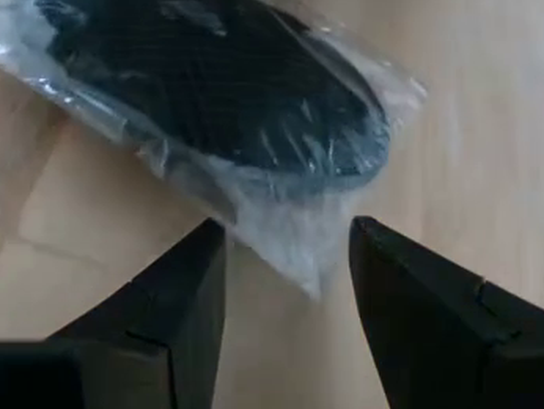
Q: whats the distance to the bag at 305,257 from the gripper fingers
A: 0.6 in.
